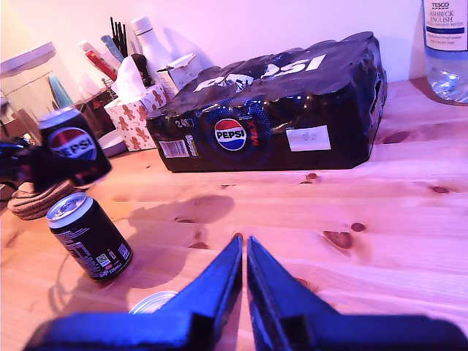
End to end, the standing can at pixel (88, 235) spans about 5.0 inches.
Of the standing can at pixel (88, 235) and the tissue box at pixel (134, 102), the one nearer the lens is the standing can.
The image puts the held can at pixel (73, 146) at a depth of 18.6 inches.
